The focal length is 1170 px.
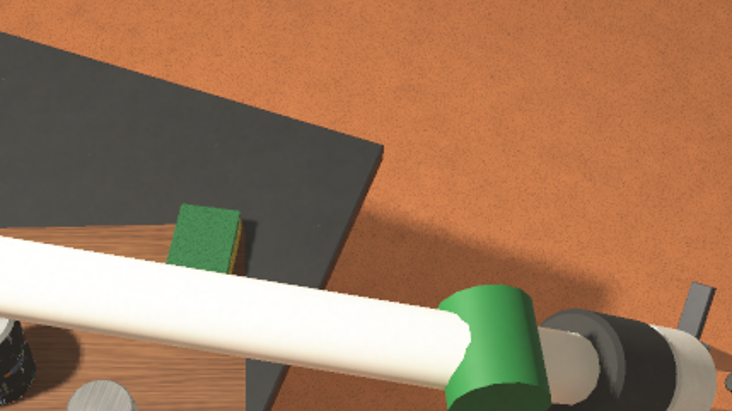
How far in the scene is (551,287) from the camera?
2.124 m

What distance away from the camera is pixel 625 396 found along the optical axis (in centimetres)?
64.3

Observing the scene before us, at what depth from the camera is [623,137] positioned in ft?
7.697

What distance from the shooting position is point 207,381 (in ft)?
3.712

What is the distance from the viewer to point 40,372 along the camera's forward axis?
44.37 inches
